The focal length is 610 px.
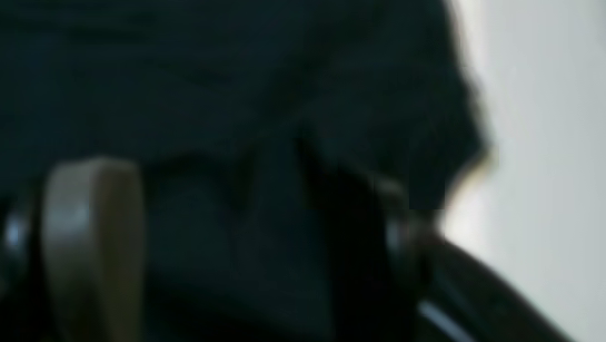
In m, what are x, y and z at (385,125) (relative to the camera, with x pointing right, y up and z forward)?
(0.034, 0.018, 0.268)

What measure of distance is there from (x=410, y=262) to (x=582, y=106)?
0.793 feet

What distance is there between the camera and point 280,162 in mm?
247

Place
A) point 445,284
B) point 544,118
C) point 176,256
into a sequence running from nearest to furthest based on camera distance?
point 445,284, point 176,256, point 544,118

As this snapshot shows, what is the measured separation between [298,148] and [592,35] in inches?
6.62

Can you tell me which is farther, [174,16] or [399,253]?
[174,16]

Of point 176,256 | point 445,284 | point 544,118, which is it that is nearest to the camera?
point 445,284

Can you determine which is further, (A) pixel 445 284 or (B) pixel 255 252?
(B) pixel 255 252

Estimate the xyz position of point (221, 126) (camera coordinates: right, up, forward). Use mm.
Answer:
(-33, 17, 248)

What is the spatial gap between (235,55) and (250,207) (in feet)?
0.230

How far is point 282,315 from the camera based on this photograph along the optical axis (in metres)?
0.218

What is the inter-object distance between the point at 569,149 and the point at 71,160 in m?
0.214

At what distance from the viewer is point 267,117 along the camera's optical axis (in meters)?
0.255

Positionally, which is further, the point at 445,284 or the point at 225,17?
the point at 225,17

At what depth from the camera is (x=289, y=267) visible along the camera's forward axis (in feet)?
0.745

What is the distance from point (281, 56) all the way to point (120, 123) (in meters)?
0.077

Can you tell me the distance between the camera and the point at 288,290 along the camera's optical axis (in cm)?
22.3

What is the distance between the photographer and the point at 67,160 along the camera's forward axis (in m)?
0.223

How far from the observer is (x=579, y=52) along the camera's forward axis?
0.316 m

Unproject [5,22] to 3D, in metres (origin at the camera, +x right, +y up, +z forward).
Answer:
(-0.121, 0.060, 0.244)

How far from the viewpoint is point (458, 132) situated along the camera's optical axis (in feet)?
0.908

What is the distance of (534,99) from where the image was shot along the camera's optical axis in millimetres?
296

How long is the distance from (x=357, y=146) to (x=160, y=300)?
0.104 m
